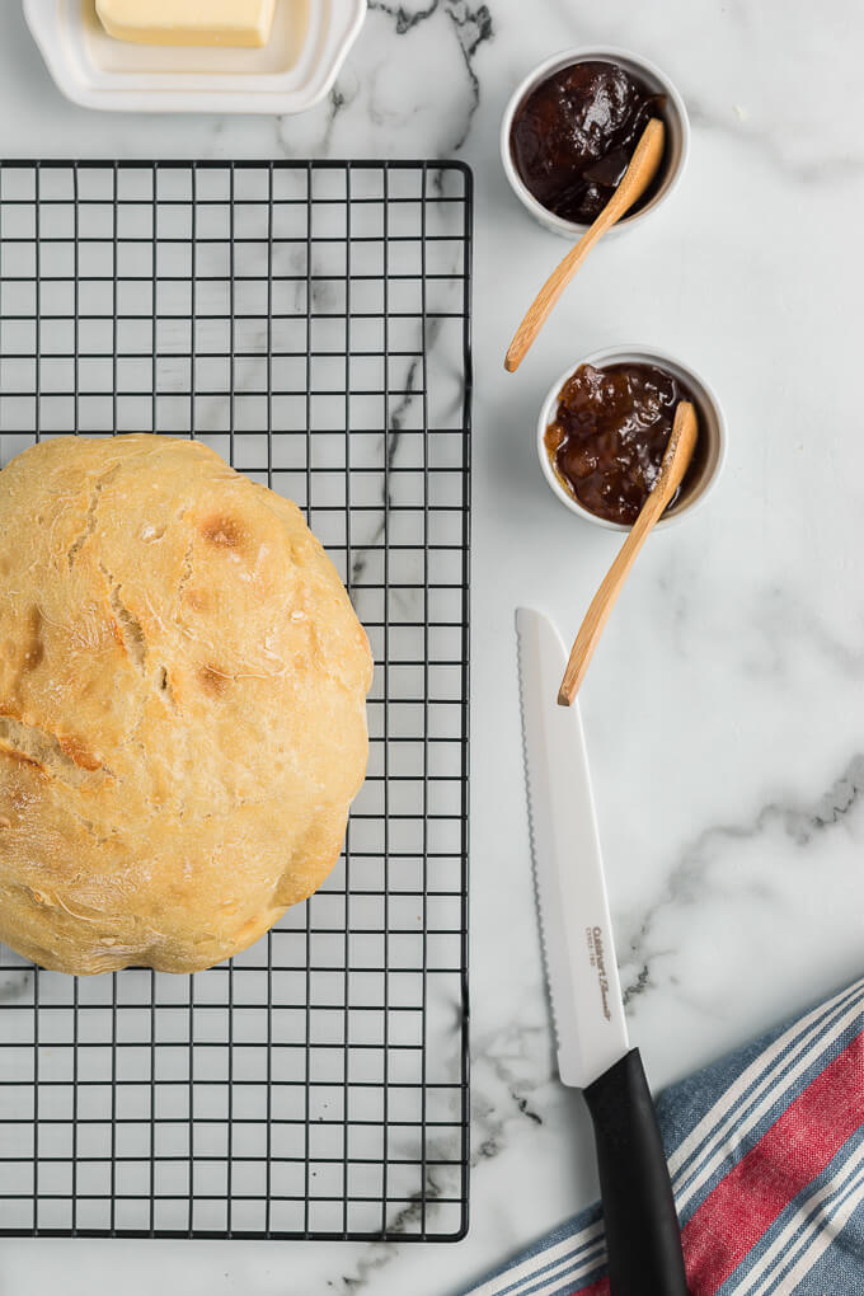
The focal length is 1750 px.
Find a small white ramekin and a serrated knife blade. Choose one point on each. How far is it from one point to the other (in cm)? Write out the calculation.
Small white ramekin: pixel (670, 121), depth ~ 72.3 cm
Serrated knife blade: pixel (567, 864), depth ~ 75.9 cm
Difference in the image plane ~ 31.4 cm
Depth difference = 75.9 - 72.3 = 3.6 cm
Total distance = sqrt(difference in the image plane**2 + depth difference**2) = sqrt(31.4**2 + 3.6**2) = 31.6 cm
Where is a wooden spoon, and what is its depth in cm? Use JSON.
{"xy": [632, 548], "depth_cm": 70.6}
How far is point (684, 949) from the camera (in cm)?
77.7
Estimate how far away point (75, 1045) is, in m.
0.746
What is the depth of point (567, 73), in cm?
72.4
